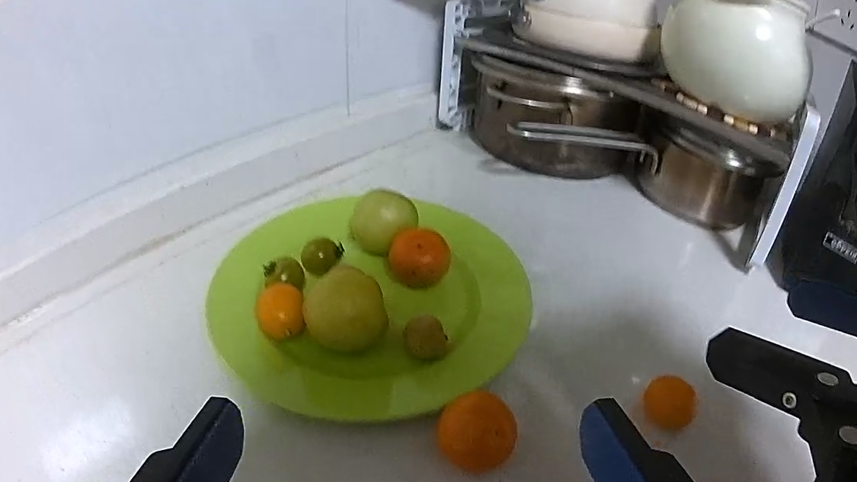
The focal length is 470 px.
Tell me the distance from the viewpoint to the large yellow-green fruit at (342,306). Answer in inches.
Around 10.3in.
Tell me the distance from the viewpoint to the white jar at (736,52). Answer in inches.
Around 11.2in.
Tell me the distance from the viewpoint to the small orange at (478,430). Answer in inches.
Around 8.4in.
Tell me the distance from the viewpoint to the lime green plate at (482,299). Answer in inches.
Around 12.5in.
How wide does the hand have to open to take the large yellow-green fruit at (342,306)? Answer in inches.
It measures about 1.9in.
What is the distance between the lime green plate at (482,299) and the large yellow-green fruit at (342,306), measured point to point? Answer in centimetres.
Close to 10.5cm.
